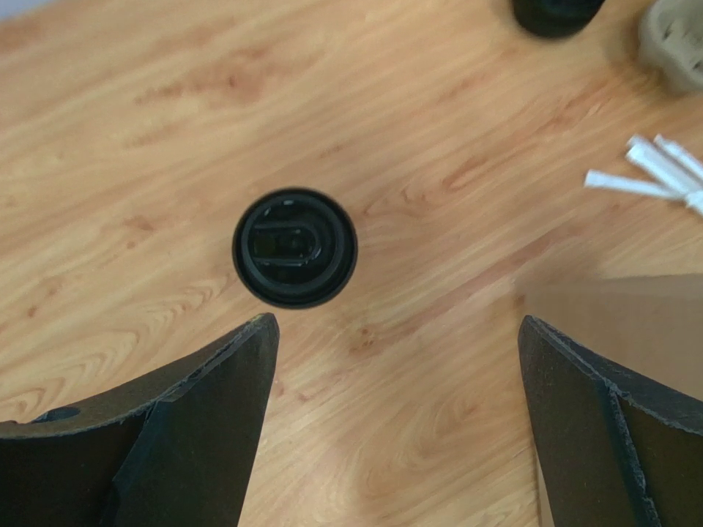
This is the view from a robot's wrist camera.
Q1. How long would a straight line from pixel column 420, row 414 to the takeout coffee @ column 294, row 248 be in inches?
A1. My estimate is 7.6 inches.

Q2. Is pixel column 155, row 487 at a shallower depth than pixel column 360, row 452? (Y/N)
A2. Y

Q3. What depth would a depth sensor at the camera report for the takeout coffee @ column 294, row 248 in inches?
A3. It's about 13.2 inches away.

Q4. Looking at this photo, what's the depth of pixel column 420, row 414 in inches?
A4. 16.3 inches from the camera.

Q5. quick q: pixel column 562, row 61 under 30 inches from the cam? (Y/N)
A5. Y

